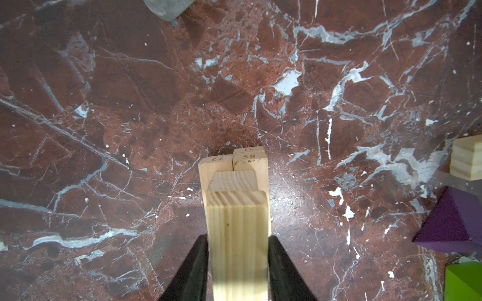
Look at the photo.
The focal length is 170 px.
* **the pale block at (237, 216) in-plane TCP correction:** left: 0 millimeters; up: 26 millimeters
